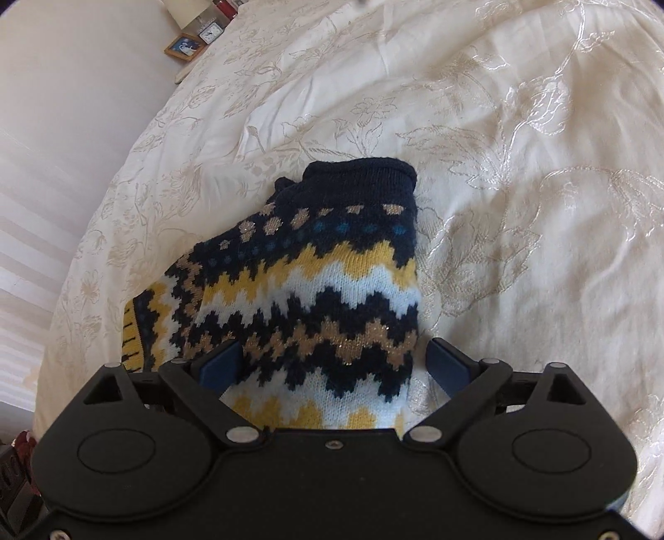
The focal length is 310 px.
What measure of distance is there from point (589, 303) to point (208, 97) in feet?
1.870

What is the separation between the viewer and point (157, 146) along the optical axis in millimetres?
437

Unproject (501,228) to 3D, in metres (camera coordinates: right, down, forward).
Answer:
(0.080, -0.021, 0.133)

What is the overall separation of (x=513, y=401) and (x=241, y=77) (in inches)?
20.49

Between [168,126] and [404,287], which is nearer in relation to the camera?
[404,287]

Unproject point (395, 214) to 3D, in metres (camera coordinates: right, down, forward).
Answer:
(0.026, -0.025, 0.131)

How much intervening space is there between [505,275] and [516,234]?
0.069 feet

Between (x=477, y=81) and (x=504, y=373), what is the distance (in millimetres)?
187

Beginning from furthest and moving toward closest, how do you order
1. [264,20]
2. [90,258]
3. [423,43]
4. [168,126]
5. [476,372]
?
[264,20] → [168,126] → [90,258] → [423,43] → [476,372]

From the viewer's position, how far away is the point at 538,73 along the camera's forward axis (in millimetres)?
145

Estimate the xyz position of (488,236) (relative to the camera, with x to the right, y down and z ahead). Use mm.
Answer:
(74, -17, 136)

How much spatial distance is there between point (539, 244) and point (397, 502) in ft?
0.421

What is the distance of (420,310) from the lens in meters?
0.141

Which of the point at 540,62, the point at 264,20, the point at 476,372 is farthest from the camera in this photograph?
the point at 264,20

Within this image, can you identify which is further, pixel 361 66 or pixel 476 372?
pixel 361 66

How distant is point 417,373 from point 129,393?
0.376 ft

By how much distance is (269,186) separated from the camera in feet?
0.684

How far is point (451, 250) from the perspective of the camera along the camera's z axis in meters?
0.143

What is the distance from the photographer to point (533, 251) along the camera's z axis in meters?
0.122

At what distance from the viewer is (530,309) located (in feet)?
0.381

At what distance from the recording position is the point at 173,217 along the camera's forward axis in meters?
0.298

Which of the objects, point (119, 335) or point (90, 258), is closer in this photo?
point (119, 335)

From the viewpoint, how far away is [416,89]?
0.613 ft
